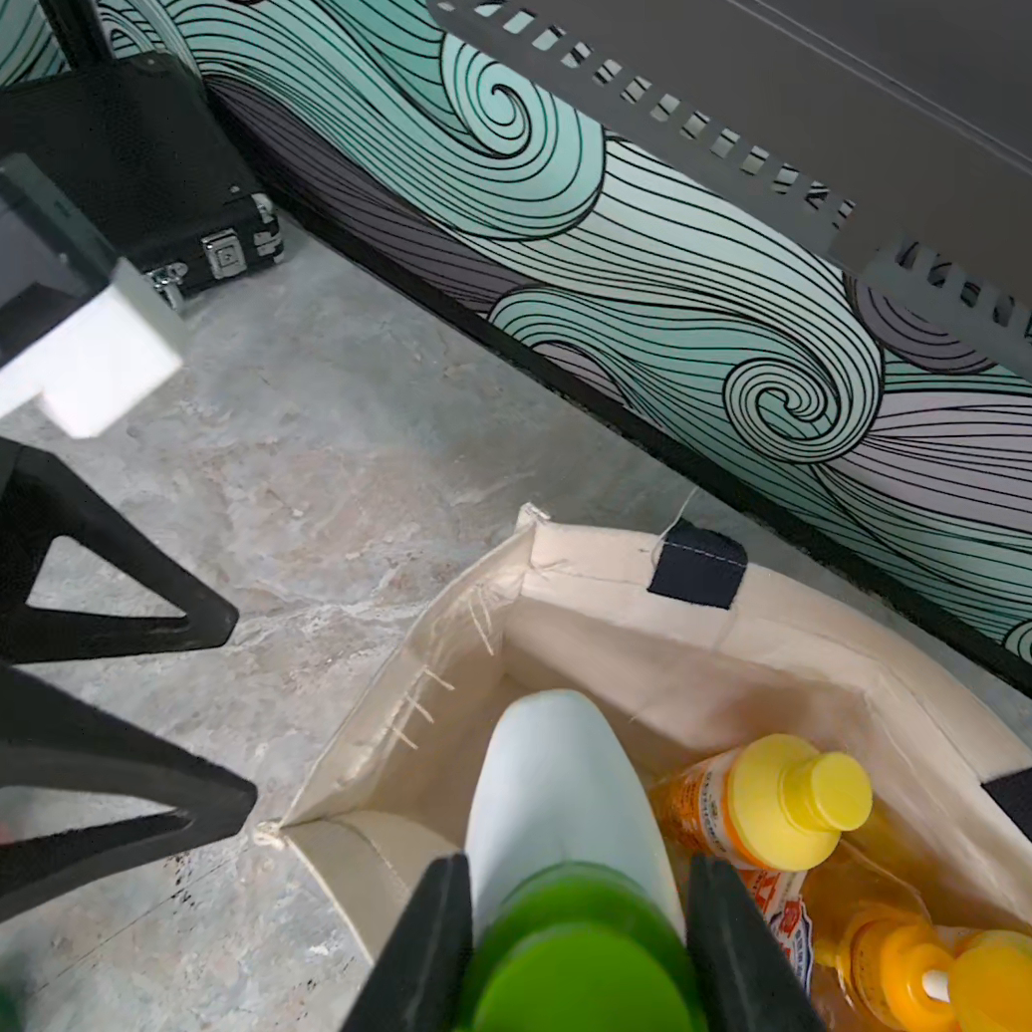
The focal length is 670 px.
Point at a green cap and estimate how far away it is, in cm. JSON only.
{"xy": [586, 1030], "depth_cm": 6.3}
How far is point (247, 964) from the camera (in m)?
0.404
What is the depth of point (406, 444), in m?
0.560
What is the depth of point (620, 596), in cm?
31.4
